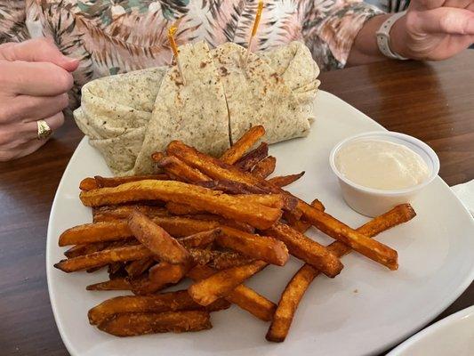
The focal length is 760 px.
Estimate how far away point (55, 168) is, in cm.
58.1
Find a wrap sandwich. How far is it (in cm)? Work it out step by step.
Location: (198, 102)
Edges: (79, 127), (316, 79)
Span in the image = √((316 − 79)² + (127 − 79)²) = 242 px
Actual span ≈ 17.1 cm
Depth = focal length × actual span / span in the image = 760 × 17.1 / 242 = 53.7 cm
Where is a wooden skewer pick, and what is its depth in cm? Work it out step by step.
Location: (175, 47)
Edges: (172, 24), (183, 84)
Span in the image = √((183 − 172)² + (84 − 24)²) = 61 px
Actual span ≈ 4.0 cm
Depth = focal length × actual span / span in the image = 760 × 4.0 / 61 = 49.8 cm
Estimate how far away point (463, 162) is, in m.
0.544
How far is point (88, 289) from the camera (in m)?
0.458
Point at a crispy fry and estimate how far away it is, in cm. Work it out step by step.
Location: (304, 207)
Edges: (171, 143), (395, 261)
Span in the image = √((395 − 171)² + (261 − 143)²) = 253 px
Actual span ≈ 15.8 cm
Depth = focal length × actual span / span in the image = 760 × 15.8 / 253 = 47.5 cm
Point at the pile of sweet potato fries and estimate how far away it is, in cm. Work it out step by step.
Location: (209, 238)
Edges: (65, 252), (414, 214)
Span in the image = √((414 − 65)² + (252 − 214)²) = 351 px
Actual span ≈ 20.7 cm
Depth = focal length × actual span / span in the image = 760 × 20.7 / 351 = 44.8 cm
